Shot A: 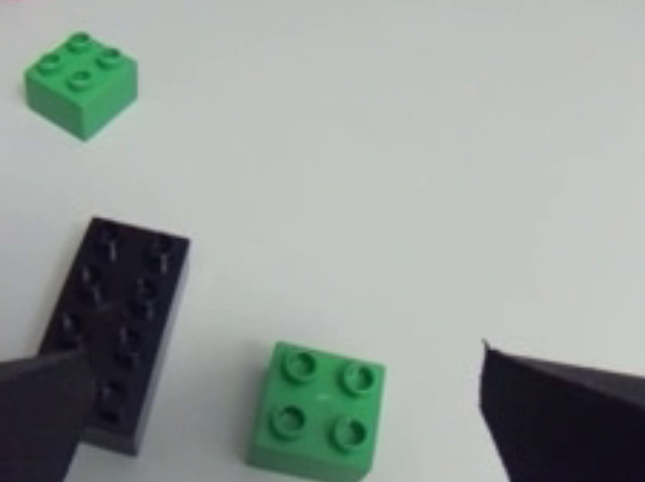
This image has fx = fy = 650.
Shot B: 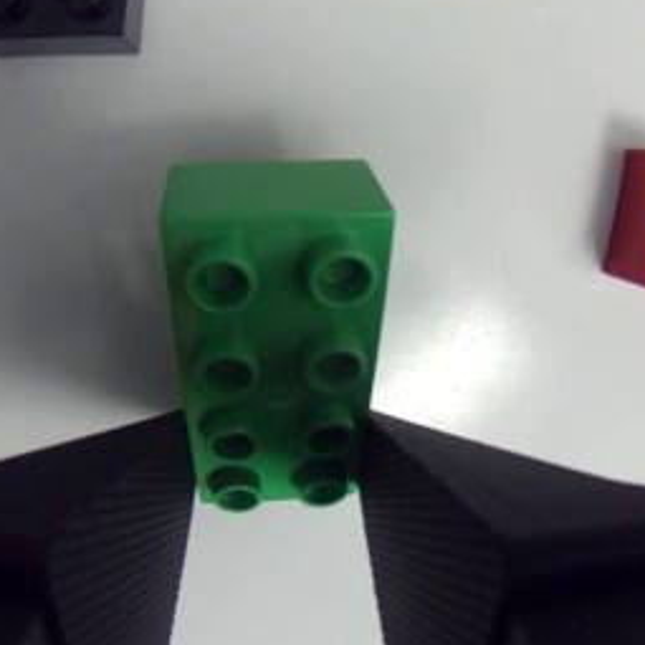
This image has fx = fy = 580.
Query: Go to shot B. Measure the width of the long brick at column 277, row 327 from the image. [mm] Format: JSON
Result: {"estimate_mm": 31}
